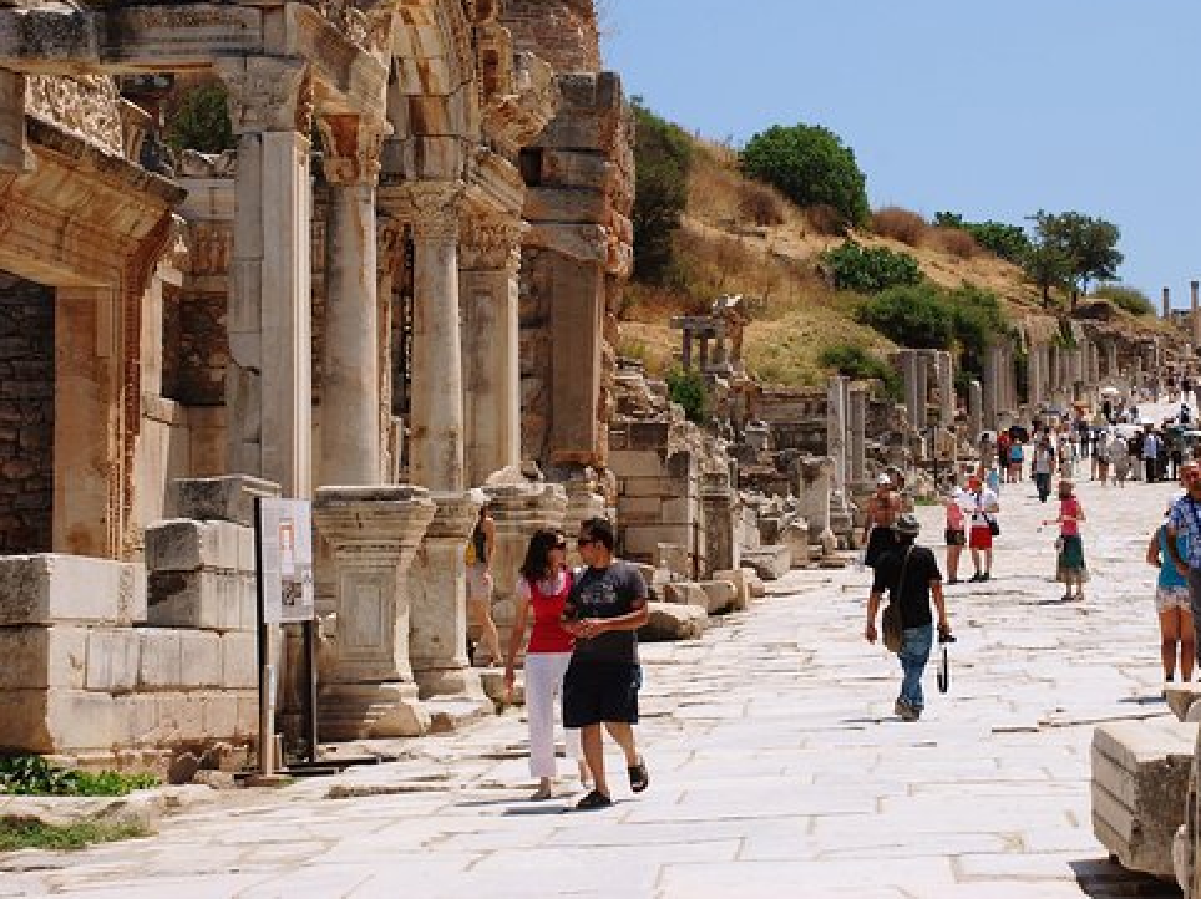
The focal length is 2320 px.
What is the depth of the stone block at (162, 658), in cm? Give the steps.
Edges: (159, 629), (159, 688)
Physical size ~ 31.7 cm
Size in the image = 688 - 629 = 59 px
Depth = focal length * physical size / size in the image = 2320 * 31.7 / 59 = 1246.5 cm
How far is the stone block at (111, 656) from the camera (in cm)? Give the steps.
Edges: (112, 628), (112, 693)
Physical size ~ 33.4 cm
Size in the image = 693 - 628 = 65 px
Depth = focal length * physical size / size in the image = 2320 * 33.4 / 65 = 1192.1 cm
